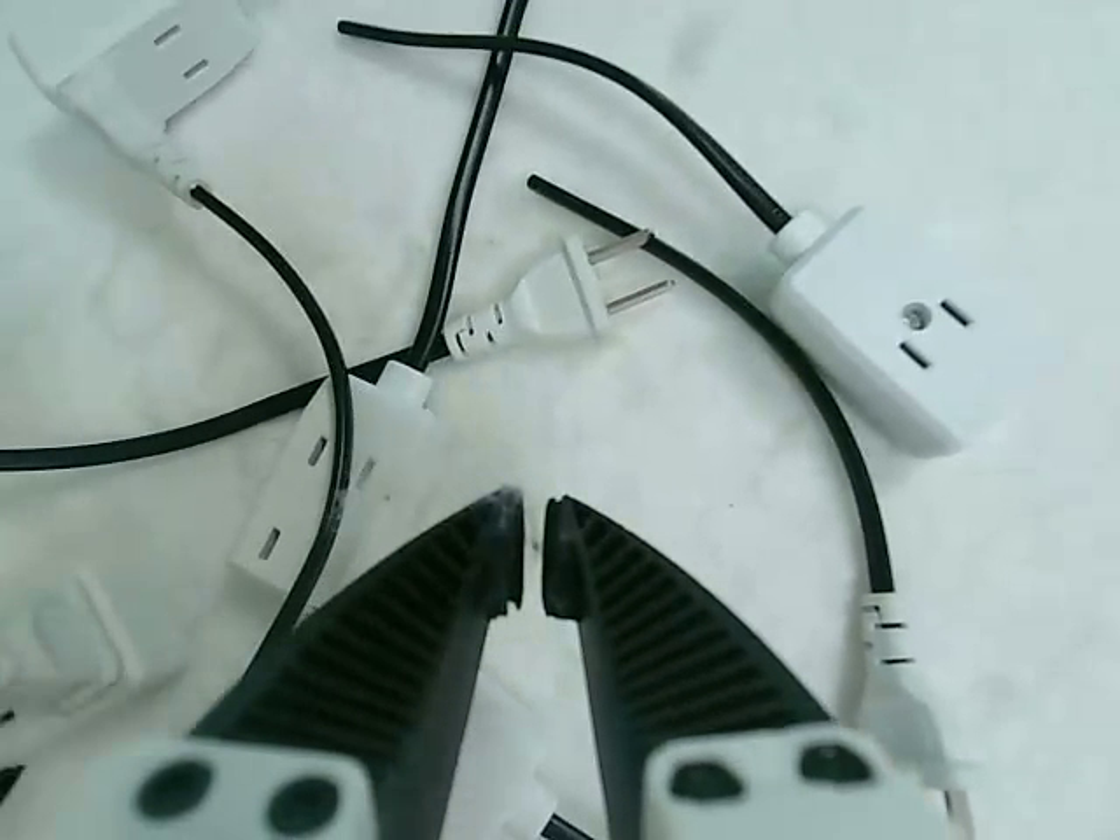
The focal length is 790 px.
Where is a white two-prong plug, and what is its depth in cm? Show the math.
Location: (557, 305)
Opposite edges: (534, 268), (580, 338)
Size in the image = sqrt((580 - 534)^2 + (338 - 268)^2) = 84 px
Real size ≈ 1.9 cm
Distance from the camera = focal length * real size / size in the image = 790 * 1.9 / 84 = 17.9 cm
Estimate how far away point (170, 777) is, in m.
0.072
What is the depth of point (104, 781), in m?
0.071
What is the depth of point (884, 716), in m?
0.155
